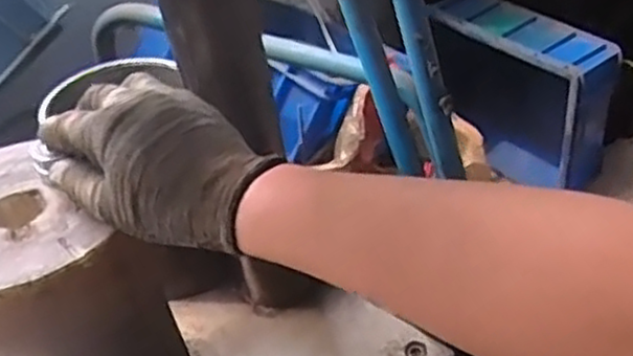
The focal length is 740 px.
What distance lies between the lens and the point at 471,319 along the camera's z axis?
1.191ft

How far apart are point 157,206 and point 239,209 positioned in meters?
0.049

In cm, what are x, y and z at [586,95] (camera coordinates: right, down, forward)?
(48.5, -14.8, 129.2)

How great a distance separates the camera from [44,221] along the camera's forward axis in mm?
500

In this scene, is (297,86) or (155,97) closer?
(155,97)

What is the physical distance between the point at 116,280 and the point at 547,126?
1.079m

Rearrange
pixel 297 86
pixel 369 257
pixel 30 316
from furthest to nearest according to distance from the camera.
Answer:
pixel 297 86, pixel 30 316, pixel 369 257

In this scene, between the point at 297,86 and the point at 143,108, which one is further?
the point at 297,86

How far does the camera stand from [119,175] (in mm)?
450

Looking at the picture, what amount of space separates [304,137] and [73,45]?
1.181 feet

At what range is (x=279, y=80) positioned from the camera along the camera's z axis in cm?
93.3

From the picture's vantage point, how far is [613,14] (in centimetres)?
145.3

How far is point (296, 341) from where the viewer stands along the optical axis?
665 mm

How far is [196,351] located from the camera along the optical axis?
26.48 inches

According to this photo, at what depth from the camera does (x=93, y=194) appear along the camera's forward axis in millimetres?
468

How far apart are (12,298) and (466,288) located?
0.268 metres

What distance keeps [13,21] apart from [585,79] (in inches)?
36.09

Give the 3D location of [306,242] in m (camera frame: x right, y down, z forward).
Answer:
(-0.005, 0.037, 0.420)

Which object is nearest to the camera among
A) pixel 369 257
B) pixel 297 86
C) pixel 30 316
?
pixel 369 257

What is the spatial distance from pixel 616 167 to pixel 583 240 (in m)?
1.240

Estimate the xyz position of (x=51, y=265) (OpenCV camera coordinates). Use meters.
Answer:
(-0.153, 0.053, 0.461)

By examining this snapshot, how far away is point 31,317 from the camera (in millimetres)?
467
